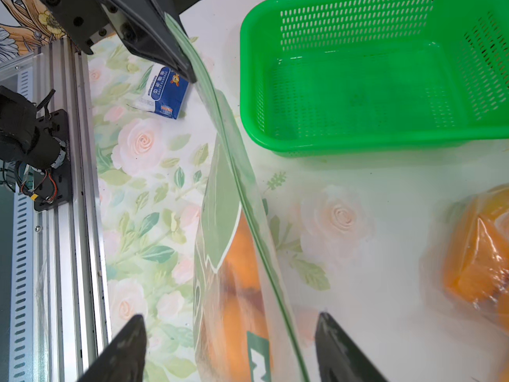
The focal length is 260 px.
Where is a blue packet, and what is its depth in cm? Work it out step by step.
Position in the image: (163, 96)
Edges: (147, 85), (183, 98)
Span in pixels = sqrt((183 - 147)^2 + (98 - 85)^2) = 38 px
Actual span ≈ 6.9 cm
Distance = focal length * actual span / span in pixels = 260 * 6.9 / 38 = 47.2 cm
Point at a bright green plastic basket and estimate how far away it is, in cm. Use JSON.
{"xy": [402, 62], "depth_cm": 45.2}
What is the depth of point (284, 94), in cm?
46.9
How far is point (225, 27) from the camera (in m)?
0.553
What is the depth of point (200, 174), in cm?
44.7
